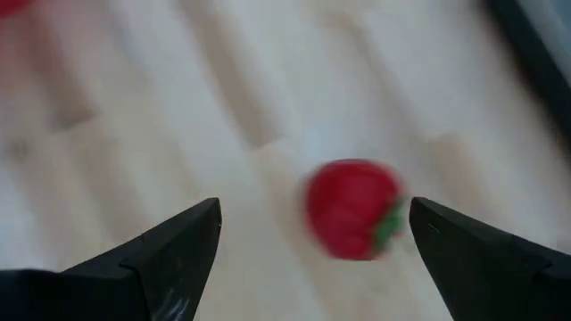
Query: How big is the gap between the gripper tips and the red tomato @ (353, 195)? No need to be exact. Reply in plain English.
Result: About 62 millimetres from the red tomato @ (353, 195).
